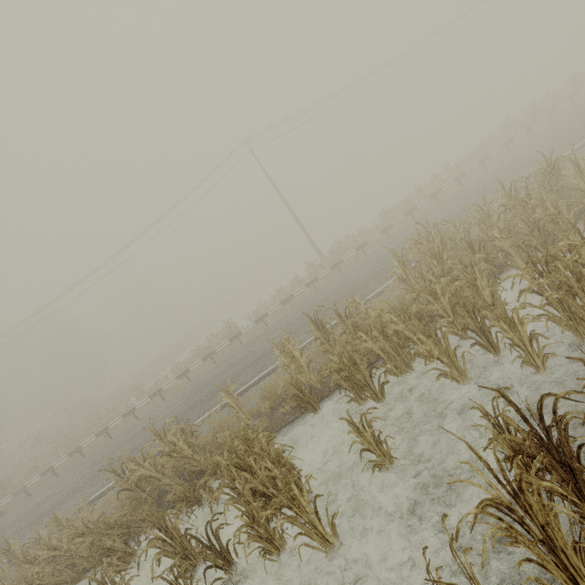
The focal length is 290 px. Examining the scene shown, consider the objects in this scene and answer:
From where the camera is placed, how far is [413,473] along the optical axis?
468 centimetres

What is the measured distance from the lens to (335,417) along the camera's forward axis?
7.29 m

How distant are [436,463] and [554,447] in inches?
83.5

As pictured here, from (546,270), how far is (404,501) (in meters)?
4.11

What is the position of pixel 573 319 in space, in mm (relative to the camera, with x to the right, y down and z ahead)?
(4414, 423, 4594)

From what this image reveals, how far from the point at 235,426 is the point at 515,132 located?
2675 cm

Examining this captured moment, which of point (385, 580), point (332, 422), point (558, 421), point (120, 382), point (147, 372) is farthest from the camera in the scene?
point (120, 382)

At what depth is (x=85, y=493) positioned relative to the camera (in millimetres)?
11672

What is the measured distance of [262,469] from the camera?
17.5ft

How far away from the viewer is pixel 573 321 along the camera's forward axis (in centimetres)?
459

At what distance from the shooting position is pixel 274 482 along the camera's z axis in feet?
16.2

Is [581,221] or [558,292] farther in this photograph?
[581,221]

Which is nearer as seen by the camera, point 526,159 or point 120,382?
point 526,159

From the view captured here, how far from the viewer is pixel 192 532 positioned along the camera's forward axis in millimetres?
7062

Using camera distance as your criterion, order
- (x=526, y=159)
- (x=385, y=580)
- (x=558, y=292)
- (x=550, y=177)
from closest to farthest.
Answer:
1. (x=385, y=580)
2. (x=558, y=292)
3. (x=550, y=177)
4. (x=526, y=159)

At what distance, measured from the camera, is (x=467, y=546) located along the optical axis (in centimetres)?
344

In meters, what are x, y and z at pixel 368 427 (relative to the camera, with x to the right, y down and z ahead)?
(1.26, 2.22, 4.82)

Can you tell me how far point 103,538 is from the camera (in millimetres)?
6906

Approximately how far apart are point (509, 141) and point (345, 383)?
22.1 meters
